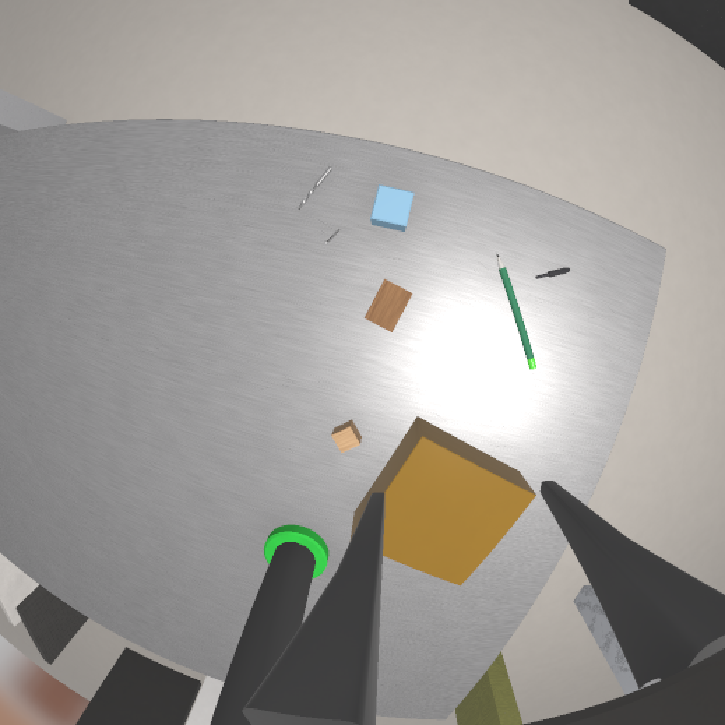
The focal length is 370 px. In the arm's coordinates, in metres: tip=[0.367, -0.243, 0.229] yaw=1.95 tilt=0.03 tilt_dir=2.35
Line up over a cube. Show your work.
Cube: pixel (347, 436)
Spot straight below the gripper: (418, 372)
Offset right in the image ≈ -0.083 m
Offset up in the image ≈ -0.066 m
Image right, in the arm's axes = (cos(yaw), sin(yaw)) = (cos(1.95), sin(1.95)) = (-0.370, 0.929)
Image up, in the arm's axes = (-sin(yaw), cos(yaw)) = (-0.929, -0.370)
Move = offset right × image right + offset up × image up = -0.083 × (-0.370, 0.929) + (-0.066) × (-0.929, -0.370) = (0.092, -0.053) m
Target = tip + move = (0.367, -0.243) + (0.092, -0.053) = (0.459, -0.296) m
Distance to move = √(0.092² + (-0.053)²) = 0.106 m
Lined up to begin with (within 0.02 m)? 0.106 ≥ 0.02, so no
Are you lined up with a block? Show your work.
Block: pixel (389, 305)
Spot straight below the gripper: (418, 372)
Offset right in the image ≈ -0.030 m
Offset up in the image ≈ 0.079 m
Image right, in the arm's axes = (cos(yaw), sin(yaw)) = (cos(1.95), sin(1.95)) = (-0.370, 0.929)
Image up, in the arm's axes = (-sin(yaw), cos(yaw)) = (-0.929, -0.370)
Move = offset right × image right + offset up × image up = -0.030 × (-0.370, 0.929) + 0.079 × (-0.929, -0.370) = (-0.062, -0.057) m
Target = tip + move = (0.367, -0.243) + (-0.062, -0.057) = (0.305, -0.300) m
Distance to move = √((-0.062)² + (-0.057)²) = 0.084 m
Lined up (within 0.02 m)? 0.084 ≥ 0.02, so no
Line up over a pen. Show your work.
Pen: pixel (517, 315)
Spot straight below the gripper: (418, 372)
Offset right in the image ≈ 0.115 m
Offset up in the image ≈ 0.063 m
Image right, in the arm's axes = (cos(yaw), sin(yaw)) = (cos(1.95), sin(1.95)) = (-0.370, 0.929)
Image up, in the arm's axes = (-sin(yaw), cos(yaw)) = (-0.929, -0.370)
Move = offset right × image right + offset up × image up = 0.115 × (-0.370, 0.929) + 0.063 × (-0.929, -0.370) = (-0.101, 0.084) m
Target = tip + move = (0.367, -0.243) + (-0.101, 0.084) = (0.266, -0.159) m
Distance to move = √((-0.101)² + 0.084²) = 0.131 m
Lined up to begin with (within 0.02 m)? 0.131 ≥ 0.02, so no
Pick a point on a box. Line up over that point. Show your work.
Box: pixel (444, 503)
Spot straight below the gripper: (418, 372)
Offset right in the image ≈ 0.022 m
Offset up in the image ≈ -0.134 m
Image right, in the arm's axes = (cos(yaw), sin(yaw)) = (cos(1.95), sin(1.95)) = (-0.370, 0.929)
Image up, in the arm's axes = (-sin(yaw), cos(yaw)) = (-0.929, -0.370)
Move = offset right × image right + offset up × image up = 0.022 × (-0.370, 0.929) + (-0.134) × (-0.929, -0.370) = (0.116, 0.070) m
Target = tip + move = (0.367, -0.243) + (0.116, 0.070) = (0.483, -0.173) m
Distance to move = √(0.116² + 0.070²) = 0.135 m
Lined up to begin with (within 0.02 m)? 0.135 ≥ 0.02, so no
